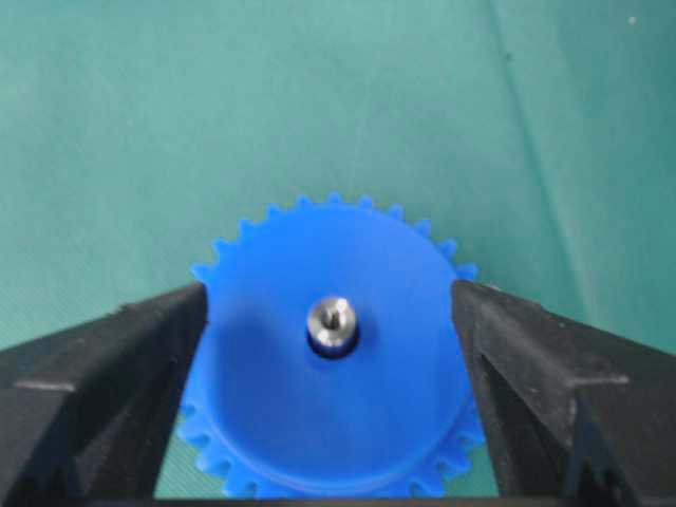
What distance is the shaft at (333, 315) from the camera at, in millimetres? 156 mm
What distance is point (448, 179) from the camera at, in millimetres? 214 mm
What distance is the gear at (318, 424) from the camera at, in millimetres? 153 mm
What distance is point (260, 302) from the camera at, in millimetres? 162 mm
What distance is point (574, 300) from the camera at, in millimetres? 201 mm
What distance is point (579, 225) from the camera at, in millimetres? 208 mm
